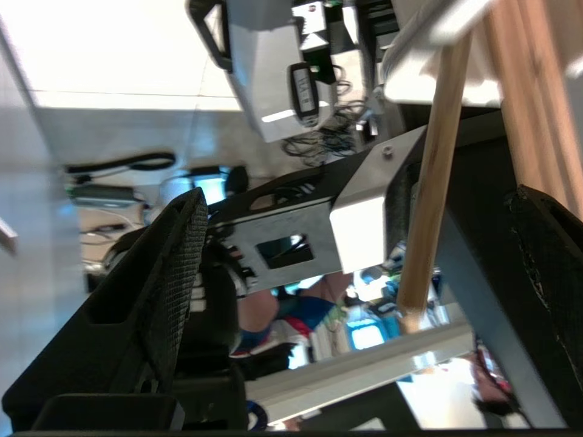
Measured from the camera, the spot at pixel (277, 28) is 52.9cm away.
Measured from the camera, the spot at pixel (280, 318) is 144.1cm away.
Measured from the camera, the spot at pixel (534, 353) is 26.1cm away.
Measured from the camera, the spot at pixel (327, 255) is 40.6cm away.
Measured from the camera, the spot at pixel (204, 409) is 34.4cm away.
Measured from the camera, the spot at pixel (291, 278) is 42.8cm away.
